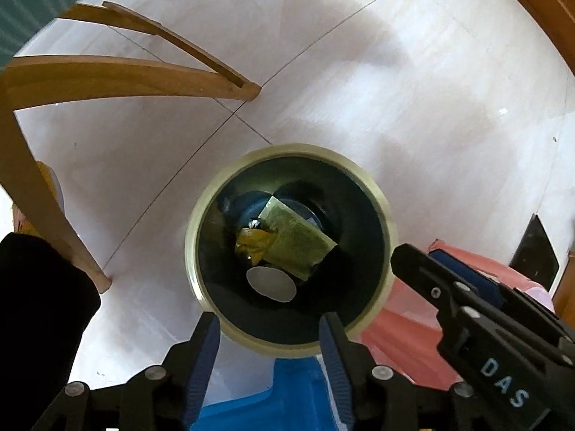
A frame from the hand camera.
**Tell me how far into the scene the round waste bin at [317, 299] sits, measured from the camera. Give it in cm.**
47.8cm.

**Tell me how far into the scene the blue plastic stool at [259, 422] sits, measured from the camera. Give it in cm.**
42.3cm.

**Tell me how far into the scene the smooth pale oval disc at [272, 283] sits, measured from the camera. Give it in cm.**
50.8cm.

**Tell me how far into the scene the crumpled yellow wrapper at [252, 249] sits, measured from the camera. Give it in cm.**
50.5cm.

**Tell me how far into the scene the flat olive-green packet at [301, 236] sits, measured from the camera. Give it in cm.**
51.4cm.

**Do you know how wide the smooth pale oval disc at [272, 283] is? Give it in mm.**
56mm.

